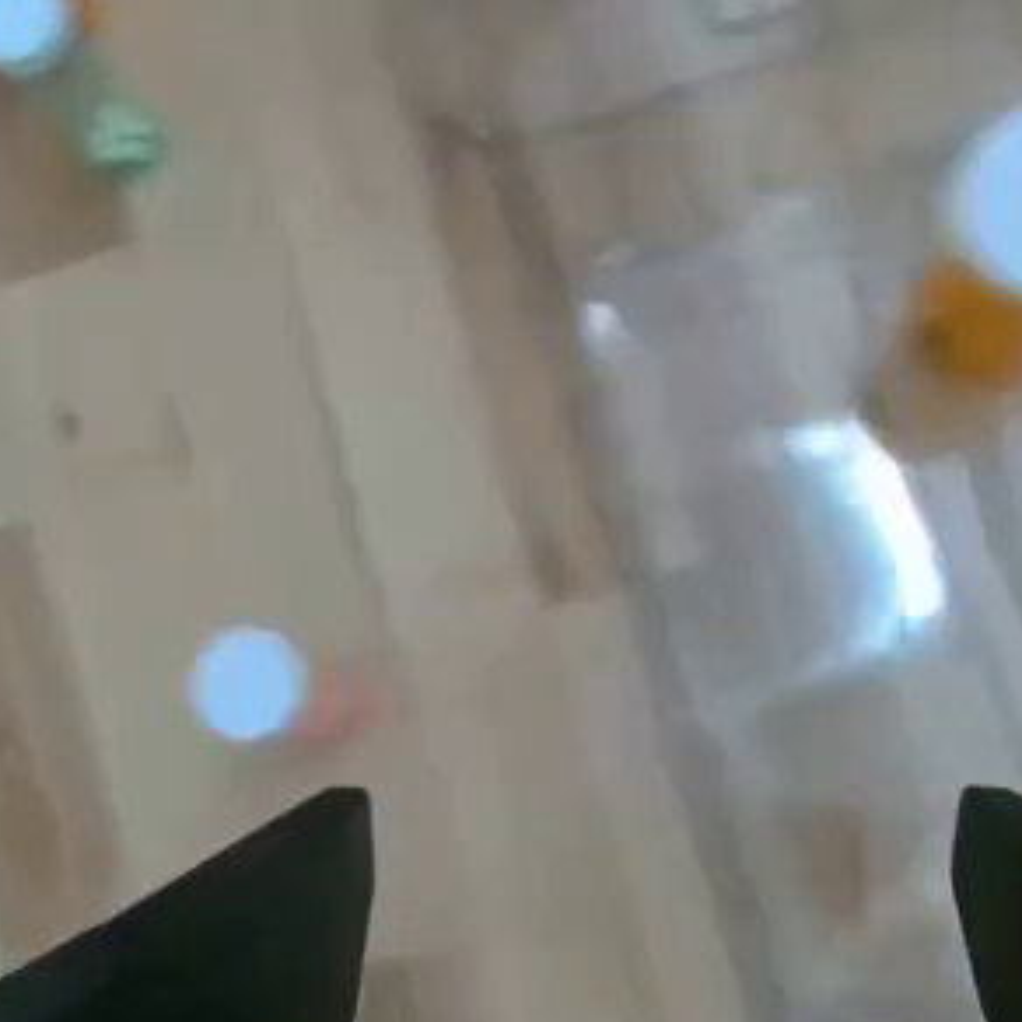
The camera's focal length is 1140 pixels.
The z-distance from the camera to the round white cap at 246,677 is 26 cm.
The round white cap at 246,677 measures 3 cm across.
